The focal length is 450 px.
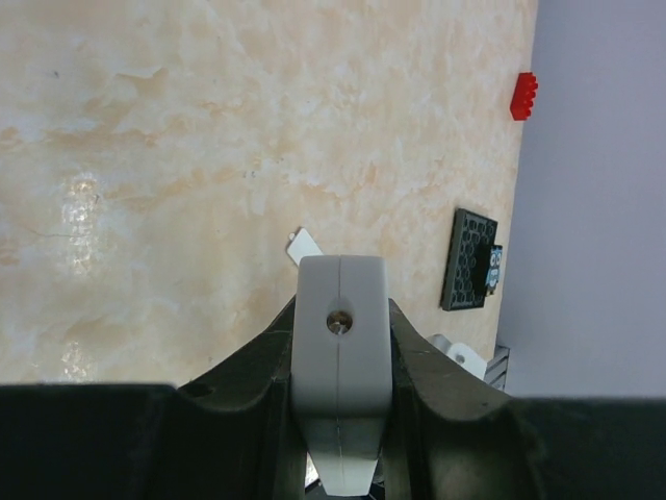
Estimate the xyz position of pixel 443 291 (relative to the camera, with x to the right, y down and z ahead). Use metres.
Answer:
(0.140, 0.052, 0.563)

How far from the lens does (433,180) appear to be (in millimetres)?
500

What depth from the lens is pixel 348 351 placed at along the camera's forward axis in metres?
0.09

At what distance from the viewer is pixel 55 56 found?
200 mm

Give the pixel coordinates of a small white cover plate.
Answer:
(304, 246)

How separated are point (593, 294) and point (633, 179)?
7.50 inches

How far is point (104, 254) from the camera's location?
22.9 centimetres

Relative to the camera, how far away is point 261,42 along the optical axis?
288 millimetres

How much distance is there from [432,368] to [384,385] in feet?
0.03

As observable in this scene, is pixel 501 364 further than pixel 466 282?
Yes

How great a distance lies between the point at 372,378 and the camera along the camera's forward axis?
0.283ft

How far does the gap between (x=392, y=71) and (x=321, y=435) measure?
37.6 centimetres

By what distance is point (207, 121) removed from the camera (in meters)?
0.27

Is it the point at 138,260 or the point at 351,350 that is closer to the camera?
the point at 351,350

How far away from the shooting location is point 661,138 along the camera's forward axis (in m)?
0.66

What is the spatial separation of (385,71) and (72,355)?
326 millimetres

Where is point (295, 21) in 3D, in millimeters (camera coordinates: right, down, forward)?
(-26, -156, 306)

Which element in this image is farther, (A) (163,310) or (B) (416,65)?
(B) (416,65)
